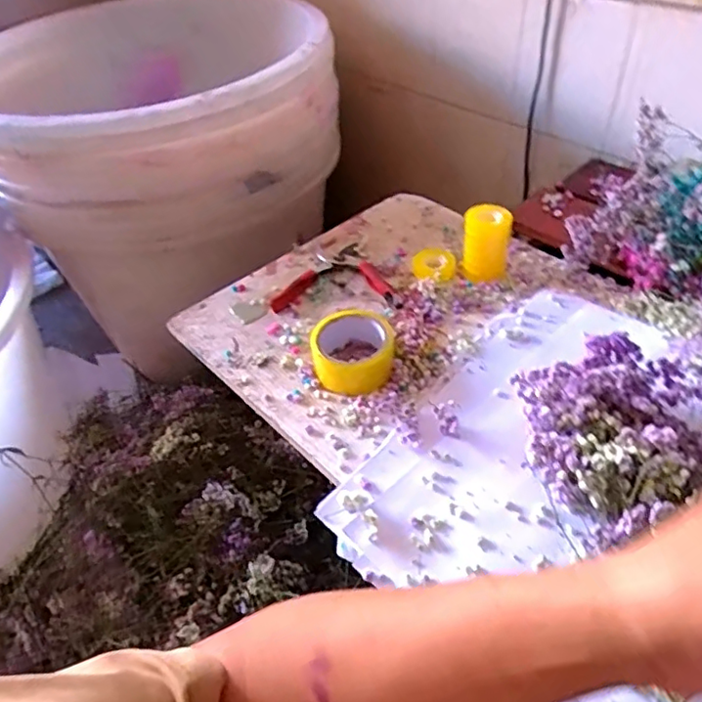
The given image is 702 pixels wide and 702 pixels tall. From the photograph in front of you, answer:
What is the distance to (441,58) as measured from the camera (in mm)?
1435

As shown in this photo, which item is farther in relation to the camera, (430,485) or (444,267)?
(444,267)

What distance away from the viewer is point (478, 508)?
22.83 inches

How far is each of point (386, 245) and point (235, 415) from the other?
39.2cm

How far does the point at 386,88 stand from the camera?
146.0 cm

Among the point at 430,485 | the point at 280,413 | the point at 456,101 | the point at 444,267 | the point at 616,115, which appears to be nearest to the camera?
the point at 430,485

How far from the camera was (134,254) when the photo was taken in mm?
1093

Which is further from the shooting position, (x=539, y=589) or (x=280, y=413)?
(x=280, y=413)

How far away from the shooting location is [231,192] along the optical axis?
106.1 cm

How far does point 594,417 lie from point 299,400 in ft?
1.068

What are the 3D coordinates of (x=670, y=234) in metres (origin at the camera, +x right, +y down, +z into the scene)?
(0.445, -0.163, 0.836)

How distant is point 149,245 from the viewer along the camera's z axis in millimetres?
1088

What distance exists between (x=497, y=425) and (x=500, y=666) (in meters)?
0.405

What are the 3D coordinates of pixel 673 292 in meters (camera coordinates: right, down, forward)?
(0.424, -0.077, 0.790)

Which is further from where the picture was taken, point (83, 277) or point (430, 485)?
point (83, 277)

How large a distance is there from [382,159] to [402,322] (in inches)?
35.04

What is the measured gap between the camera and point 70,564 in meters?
1.048

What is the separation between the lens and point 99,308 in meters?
1.202

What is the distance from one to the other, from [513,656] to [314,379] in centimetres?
49.6

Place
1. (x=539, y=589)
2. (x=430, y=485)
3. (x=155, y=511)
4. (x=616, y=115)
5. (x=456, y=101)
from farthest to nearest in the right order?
(x=456, y=101) → (x=616, y=115) → (x=155, y=511) → (x=430, y=485) → (x=539, y=589)

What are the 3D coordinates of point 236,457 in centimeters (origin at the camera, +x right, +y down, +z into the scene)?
(-19.1, 17.6, 99.5)

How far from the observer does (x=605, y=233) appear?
869mm

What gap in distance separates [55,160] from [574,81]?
0.908 meters
